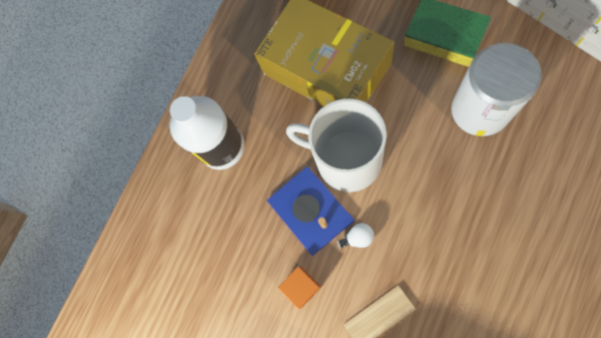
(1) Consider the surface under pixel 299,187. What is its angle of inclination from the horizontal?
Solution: 0 degrees.
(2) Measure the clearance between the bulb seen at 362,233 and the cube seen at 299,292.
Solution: 0.051 m.
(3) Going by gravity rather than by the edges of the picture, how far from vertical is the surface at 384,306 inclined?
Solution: 90 degrees.
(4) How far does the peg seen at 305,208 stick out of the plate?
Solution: 0.007 m.
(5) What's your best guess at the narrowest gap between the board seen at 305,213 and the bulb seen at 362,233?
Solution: 0.006 m.
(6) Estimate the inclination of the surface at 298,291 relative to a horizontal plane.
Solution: 0 degrees.
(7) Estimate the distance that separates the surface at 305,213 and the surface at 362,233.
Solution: 0.078 m.
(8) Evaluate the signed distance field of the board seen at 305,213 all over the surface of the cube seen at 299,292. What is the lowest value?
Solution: 0.020 m.
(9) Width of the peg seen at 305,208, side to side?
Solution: 0.036 m.
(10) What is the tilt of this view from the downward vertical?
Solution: 16 degrees.
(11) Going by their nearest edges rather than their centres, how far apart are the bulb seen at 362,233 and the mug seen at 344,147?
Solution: 0.045 m.
